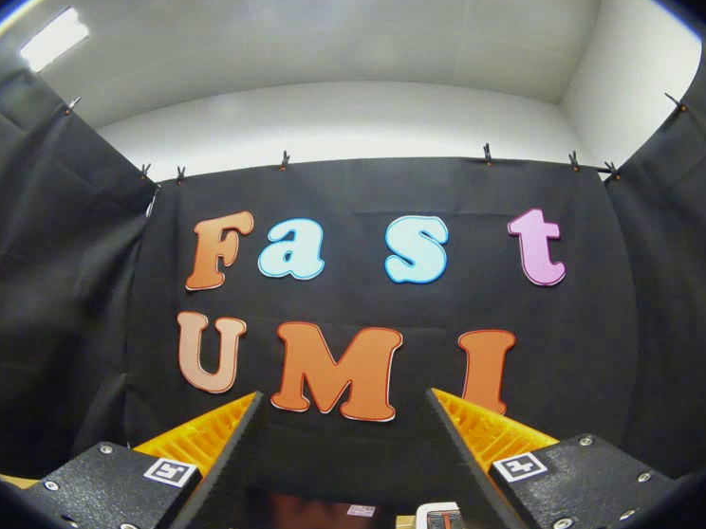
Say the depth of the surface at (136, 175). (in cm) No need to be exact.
111 centimetres from the camera.

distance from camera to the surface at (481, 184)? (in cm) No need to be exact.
It's 94 centimetres away.

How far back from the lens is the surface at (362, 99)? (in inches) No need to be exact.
About 81 inches.

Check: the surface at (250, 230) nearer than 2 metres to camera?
yep

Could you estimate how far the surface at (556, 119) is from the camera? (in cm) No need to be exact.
That's 190 centimetres.

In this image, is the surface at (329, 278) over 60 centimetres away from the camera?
yep

